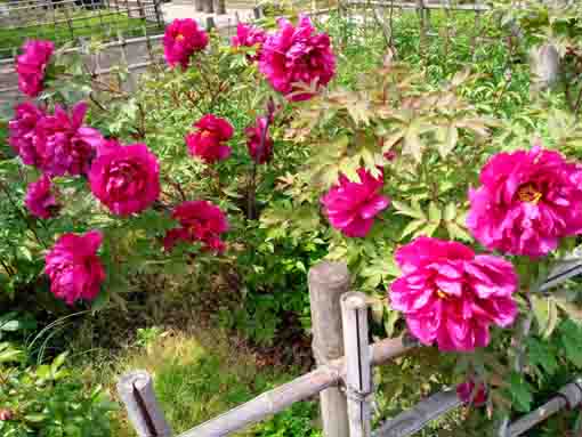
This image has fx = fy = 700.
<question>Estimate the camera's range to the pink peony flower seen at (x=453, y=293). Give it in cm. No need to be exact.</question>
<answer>88</answer>
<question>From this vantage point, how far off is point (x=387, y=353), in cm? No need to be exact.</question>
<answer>108</answer>
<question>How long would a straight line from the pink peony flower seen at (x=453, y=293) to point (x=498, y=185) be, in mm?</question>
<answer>151</answer>
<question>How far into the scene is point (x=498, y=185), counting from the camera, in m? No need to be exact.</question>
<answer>0.89</answer>
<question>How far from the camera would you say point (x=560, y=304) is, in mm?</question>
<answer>1037</answer>
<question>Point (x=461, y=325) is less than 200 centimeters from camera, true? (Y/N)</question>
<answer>Y</answer>
